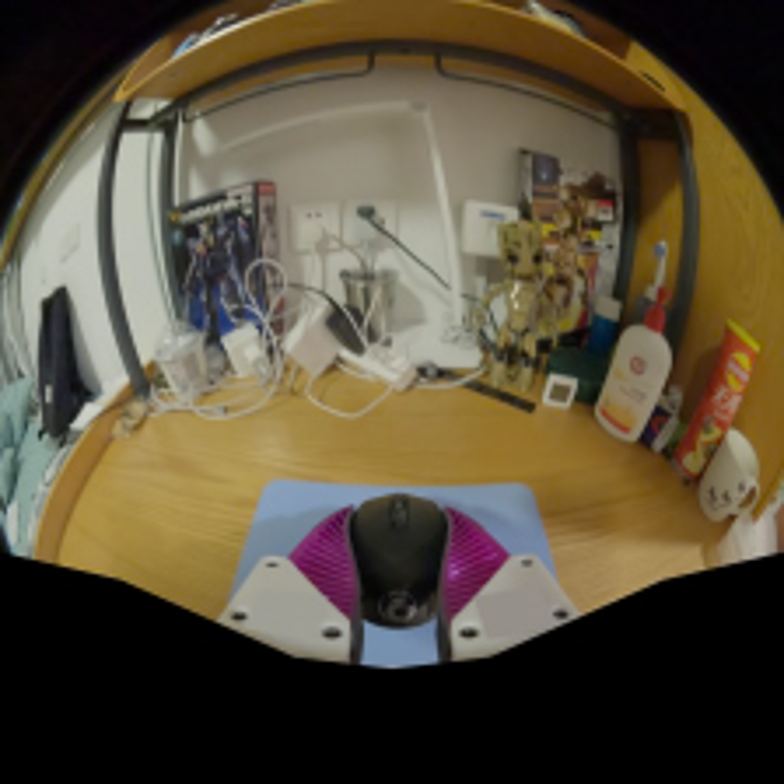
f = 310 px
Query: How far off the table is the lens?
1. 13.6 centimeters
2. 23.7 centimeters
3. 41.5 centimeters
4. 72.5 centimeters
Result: 2
